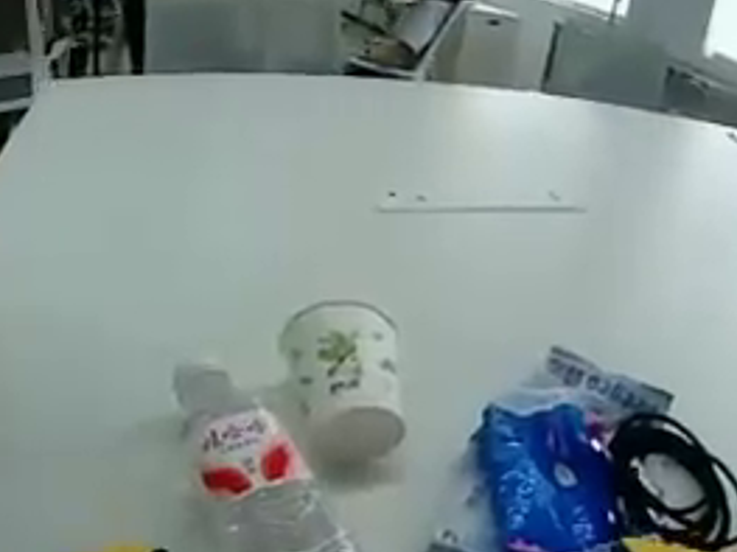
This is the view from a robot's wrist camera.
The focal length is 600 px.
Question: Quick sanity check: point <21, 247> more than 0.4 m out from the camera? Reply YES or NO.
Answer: YES

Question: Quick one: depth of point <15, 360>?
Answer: 0.362 m

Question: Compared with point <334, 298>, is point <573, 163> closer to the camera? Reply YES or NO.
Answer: NO

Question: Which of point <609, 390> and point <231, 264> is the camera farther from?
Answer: point <231, 264>

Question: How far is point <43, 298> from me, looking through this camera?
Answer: 0.424 m

